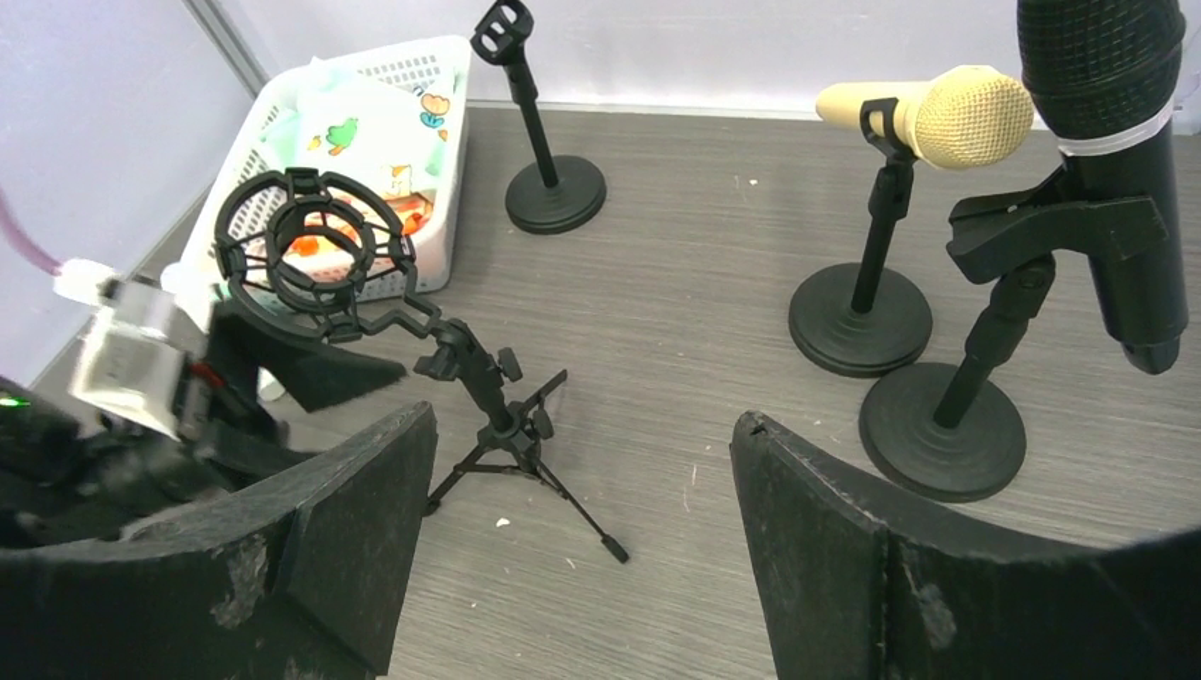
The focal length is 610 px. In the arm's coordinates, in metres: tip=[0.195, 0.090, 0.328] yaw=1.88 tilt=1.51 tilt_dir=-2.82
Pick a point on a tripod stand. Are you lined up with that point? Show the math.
Tripod stand: at (496, 397)
Going straight down, the gripper lands at: (679, 654)
Offset right in the image ≈ -0.094 m
Offset up in the image ≈ 0.128 m
Image right, in the arm's axes = (cos(yaw), sin(yaw)) = (cos(1.88), sin(1.88)) = (-0.304, 0.953)
Image up, in the arm's axes = (-sin(yaw), cos(yaw)) = (-0.953, -0.304)
Move = offset right * image right + offset up * image up = -0.094 * (-0.304, 0.953) + 0.128 * (-0.953, -0.304) = (-0.093, -0.128) m
Goal = tip + move = (0.195, 0.090) + (-0.093, -0.128) = (0.102, -0.038) m
Distance to move = sqrt((-0.093)^2 + (-0.128)^2) = 0.158 m
Lined up (within 0.02 m)? 0.158 >= 0.02, so no
